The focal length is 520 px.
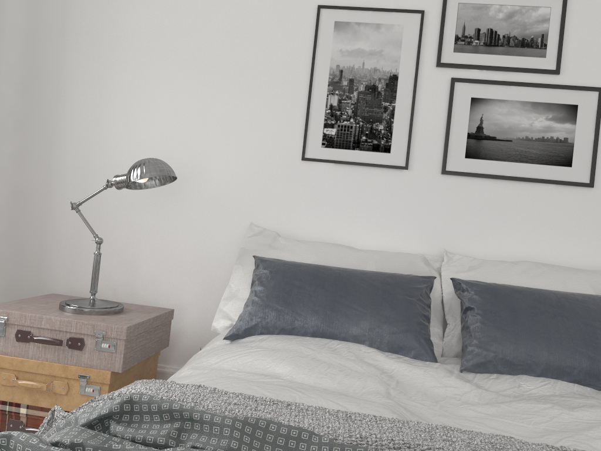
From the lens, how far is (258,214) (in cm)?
273

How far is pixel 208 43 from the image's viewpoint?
2783mm

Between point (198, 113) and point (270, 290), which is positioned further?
point (198, 113)

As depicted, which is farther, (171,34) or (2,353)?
(171,34)

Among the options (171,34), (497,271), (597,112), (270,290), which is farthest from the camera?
(171,34)

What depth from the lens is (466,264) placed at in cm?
244

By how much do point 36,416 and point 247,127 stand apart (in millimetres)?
1643

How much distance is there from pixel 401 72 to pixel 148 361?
6.16 ft

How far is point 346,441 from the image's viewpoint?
1123 mm

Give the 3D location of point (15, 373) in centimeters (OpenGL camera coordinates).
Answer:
(-116, -60, -212)

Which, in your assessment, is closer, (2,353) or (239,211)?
(2,353)

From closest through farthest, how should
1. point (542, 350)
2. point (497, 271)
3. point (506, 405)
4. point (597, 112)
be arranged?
1. point (506, 405)
2. point (542, 350)
3. point (497, 271)
4. point (597, 112)

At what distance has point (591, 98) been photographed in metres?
2.53

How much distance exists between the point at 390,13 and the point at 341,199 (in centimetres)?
98

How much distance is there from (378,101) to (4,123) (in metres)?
2.08

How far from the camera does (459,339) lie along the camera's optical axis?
2.17 m

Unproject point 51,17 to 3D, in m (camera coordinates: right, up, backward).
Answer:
(-1.39, 1.16, -2.90)

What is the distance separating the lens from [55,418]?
1.16 metres

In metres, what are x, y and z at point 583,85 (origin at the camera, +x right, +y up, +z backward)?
(1.38, 0.68, -2.54)

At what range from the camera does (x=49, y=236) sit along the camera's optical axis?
2.88 meters

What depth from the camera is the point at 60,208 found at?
2871 millimetres

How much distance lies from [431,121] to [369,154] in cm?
35

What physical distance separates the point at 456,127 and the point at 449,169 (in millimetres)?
215
